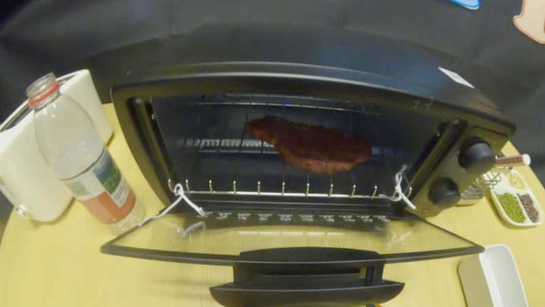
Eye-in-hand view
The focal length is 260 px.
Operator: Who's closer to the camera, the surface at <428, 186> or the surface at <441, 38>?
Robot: the surface at <428, 186>
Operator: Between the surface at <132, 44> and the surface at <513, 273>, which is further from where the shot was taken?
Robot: the surface at <132, 44>
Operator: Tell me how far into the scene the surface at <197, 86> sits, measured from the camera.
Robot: 142 millimeters
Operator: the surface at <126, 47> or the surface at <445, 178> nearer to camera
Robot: the surface at <445, 178>
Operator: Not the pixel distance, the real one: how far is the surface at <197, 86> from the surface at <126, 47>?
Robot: 476 millimeters
